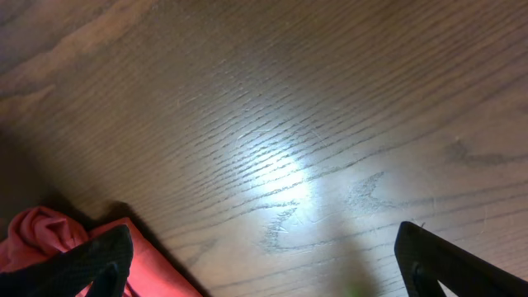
Operator: How far is the red fabric at 44,234 from my fingertips? Use millimeters. Number only.
Robot: 235
